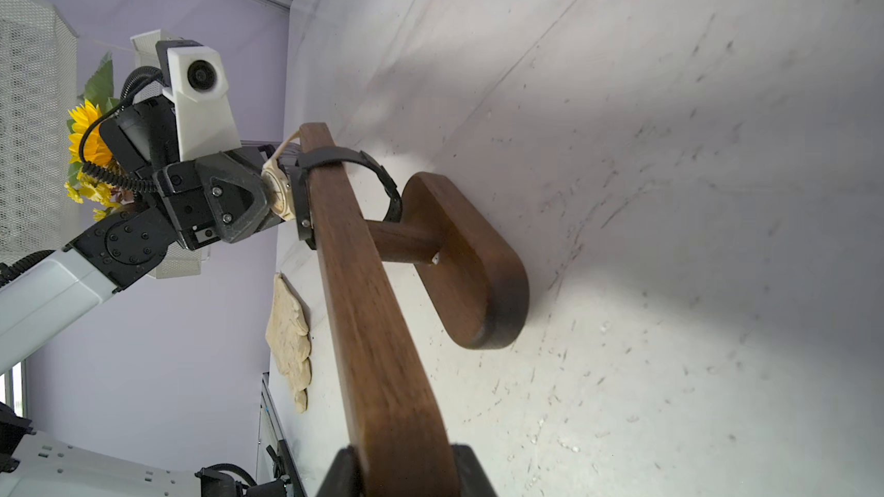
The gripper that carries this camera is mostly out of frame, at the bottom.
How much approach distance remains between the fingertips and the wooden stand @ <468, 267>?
approximately 9.8 centimetres
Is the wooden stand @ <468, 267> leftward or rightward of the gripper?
right
